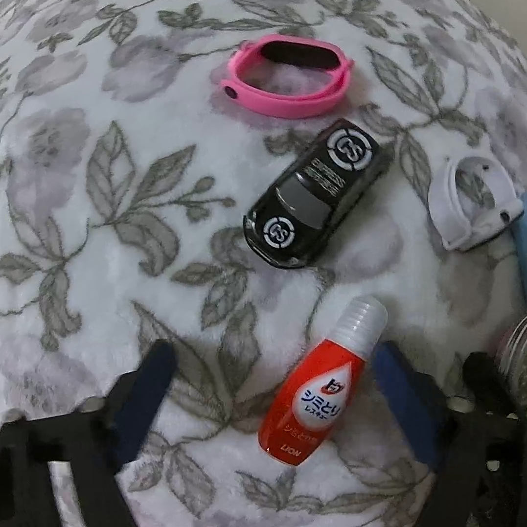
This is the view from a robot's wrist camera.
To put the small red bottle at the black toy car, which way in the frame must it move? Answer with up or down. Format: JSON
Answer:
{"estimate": "up"}
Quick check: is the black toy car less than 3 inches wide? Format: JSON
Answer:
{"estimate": true}
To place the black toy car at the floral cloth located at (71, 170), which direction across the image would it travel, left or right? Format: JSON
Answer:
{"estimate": "left"}
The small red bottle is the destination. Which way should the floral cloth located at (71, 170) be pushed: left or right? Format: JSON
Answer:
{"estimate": "right"}
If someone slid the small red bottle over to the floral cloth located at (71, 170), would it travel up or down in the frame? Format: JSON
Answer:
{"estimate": "up"}
